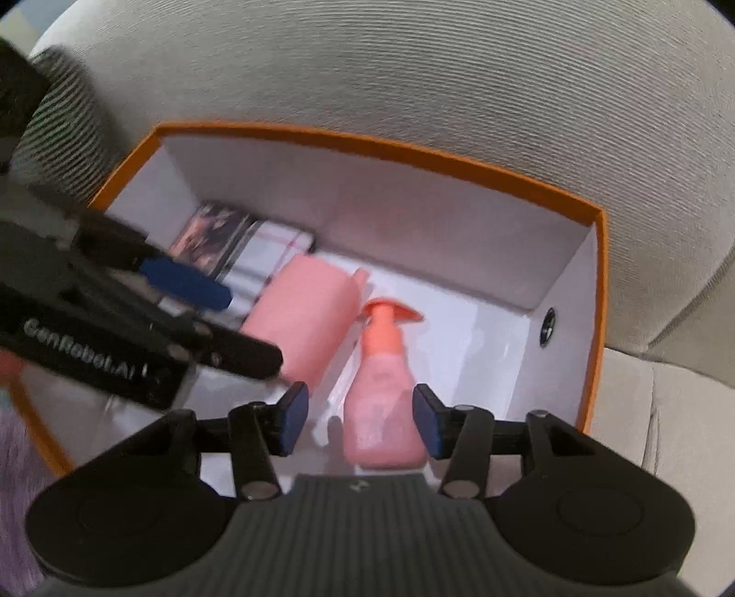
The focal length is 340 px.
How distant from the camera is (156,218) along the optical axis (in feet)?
0.78

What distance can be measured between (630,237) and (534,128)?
0.08m

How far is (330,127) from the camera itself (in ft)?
0.53

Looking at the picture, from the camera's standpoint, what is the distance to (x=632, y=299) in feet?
0.53

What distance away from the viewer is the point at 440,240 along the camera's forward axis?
0.593ft

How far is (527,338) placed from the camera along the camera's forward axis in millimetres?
199

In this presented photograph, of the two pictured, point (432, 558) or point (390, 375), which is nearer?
point (432, 558)

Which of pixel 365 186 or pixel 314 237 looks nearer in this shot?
pixel 365 186

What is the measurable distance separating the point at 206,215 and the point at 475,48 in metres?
0.23

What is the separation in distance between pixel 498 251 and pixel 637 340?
13.1cm

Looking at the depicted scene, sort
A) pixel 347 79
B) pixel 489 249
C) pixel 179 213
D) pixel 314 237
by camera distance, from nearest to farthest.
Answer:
1. pixel 347 79
2. pixel 489 249
3. pixel 314 237
4. pixel 179 213

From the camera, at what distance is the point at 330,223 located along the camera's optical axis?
0.672 feet

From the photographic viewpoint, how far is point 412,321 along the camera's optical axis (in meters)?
0.22

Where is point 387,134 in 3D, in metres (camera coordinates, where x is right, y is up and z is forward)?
(0.012, 0.084, 0.153)

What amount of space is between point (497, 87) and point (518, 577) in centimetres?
16.0

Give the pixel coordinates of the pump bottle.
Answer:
(383, 408)

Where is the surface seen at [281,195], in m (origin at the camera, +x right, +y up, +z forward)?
(-0.049, 0.068, 0.199)

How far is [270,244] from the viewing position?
0.24m
